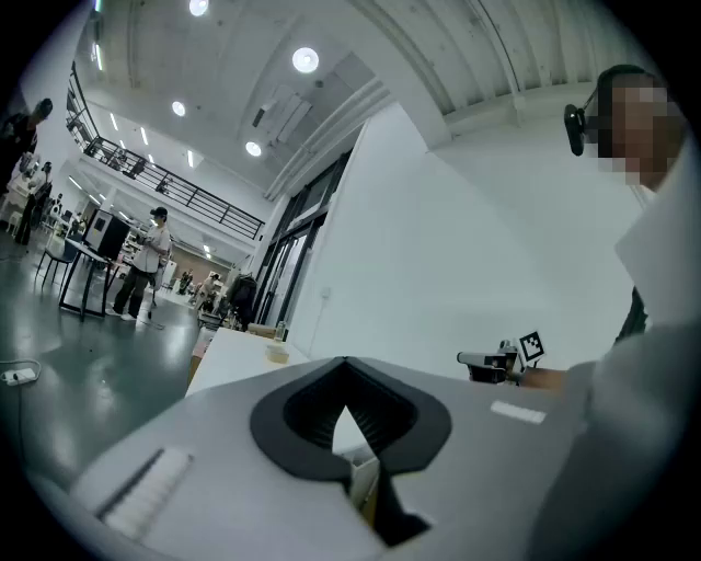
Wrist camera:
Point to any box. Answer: <276, 352>
